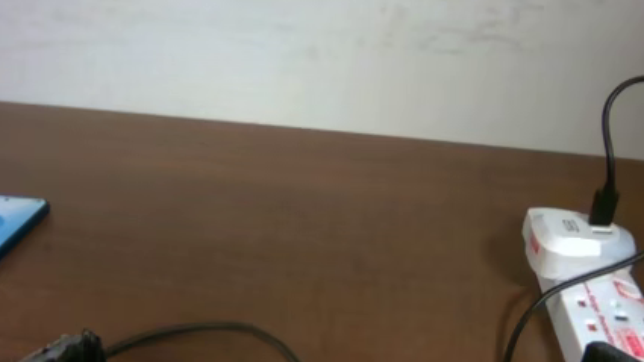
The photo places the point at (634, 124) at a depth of 581 mm.
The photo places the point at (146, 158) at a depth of 550 mm.
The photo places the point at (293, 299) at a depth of 360 mm.
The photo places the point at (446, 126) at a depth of 614 mm.
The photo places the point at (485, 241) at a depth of 432 mm.
